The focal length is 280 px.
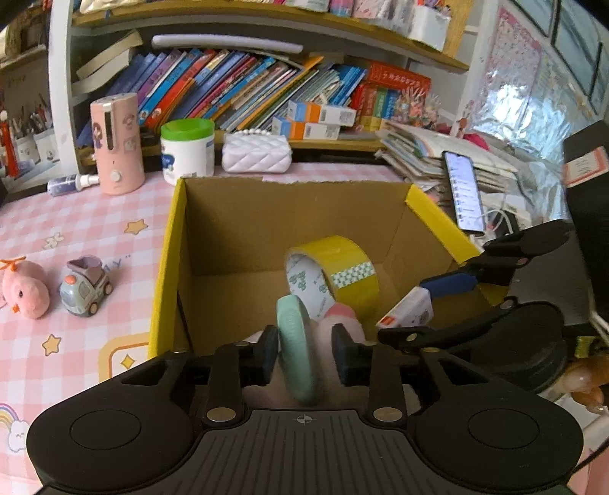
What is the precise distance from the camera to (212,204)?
9.82 inches

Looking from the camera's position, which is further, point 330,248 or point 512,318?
point 330,248

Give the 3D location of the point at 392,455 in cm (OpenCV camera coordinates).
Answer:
(1.7, 3.9, 4.6)

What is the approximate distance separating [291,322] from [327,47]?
0.743 m

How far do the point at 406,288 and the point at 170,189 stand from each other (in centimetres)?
40.4

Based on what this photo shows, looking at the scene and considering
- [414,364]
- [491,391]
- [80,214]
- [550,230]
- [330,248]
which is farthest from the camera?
[80,214]

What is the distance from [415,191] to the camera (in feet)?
0.960

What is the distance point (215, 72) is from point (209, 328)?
52.2 cm

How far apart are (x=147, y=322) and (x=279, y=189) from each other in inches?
7.31

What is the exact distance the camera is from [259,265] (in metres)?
0.318

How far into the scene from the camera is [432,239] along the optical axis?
0.271 metres

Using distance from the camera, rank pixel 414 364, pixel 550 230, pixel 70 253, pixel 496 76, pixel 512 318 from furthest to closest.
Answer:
pixel 496 76
pixel 70 253
pixel 550 230
pixel 512 318
pixel 414 364

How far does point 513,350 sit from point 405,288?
0.229m

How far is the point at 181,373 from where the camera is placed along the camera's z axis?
3.07 inches

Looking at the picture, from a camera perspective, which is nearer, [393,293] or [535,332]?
[535,332]

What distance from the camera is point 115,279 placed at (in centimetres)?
28.1

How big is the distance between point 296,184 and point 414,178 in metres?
0.381

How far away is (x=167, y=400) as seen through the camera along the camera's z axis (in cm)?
6.1

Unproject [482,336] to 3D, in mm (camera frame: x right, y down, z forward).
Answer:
(87, 36, 118)

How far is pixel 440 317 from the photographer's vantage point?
10.09 inches

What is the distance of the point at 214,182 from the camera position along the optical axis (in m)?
0.236

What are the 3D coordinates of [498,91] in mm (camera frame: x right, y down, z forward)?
(953, -853, 979)

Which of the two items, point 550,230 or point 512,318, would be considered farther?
point 550,230
